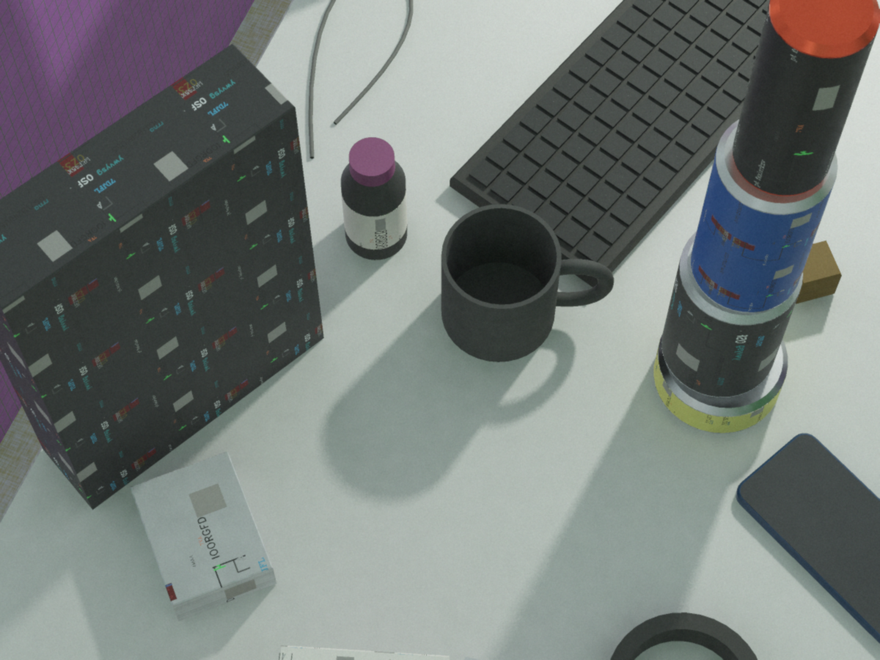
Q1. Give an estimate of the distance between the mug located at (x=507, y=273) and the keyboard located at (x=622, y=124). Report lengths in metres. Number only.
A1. 0.14

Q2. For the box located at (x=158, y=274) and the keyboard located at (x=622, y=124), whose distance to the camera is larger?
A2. keyboard

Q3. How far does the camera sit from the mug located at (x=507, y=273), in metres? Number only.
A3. 1.27

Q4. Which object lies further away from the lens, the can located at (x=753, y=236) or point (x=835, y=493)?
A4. point (x=835, y=493)

